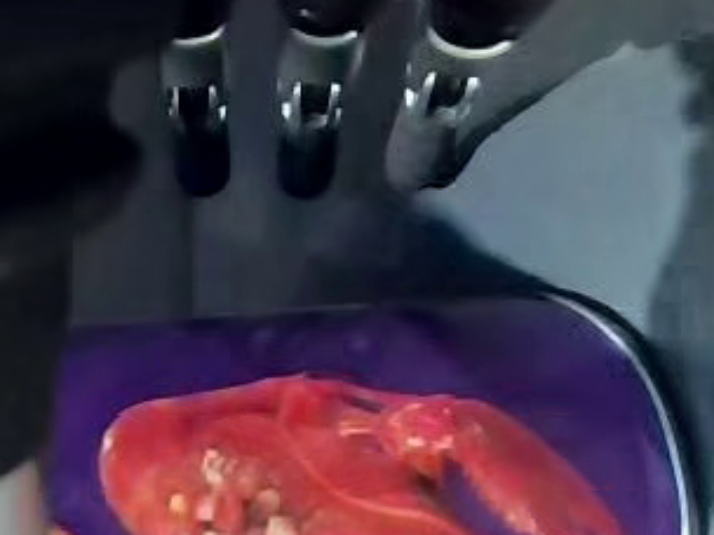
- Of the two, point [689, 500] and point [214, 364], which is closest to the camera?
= point [214, 364]
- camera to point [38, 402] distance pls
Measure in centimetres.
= 5.9
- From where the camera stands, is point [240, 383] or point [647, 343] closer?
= point [240, 383]
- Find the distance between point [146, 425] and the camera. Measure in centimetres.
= 9.5
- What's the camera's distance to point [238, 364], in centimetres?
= 10.5
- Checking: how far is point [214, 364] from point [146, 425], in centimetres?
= 1.4
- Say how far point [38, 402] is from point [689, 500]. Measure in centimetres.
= 12.7
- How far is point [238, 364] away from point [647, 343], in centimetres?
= 8.7
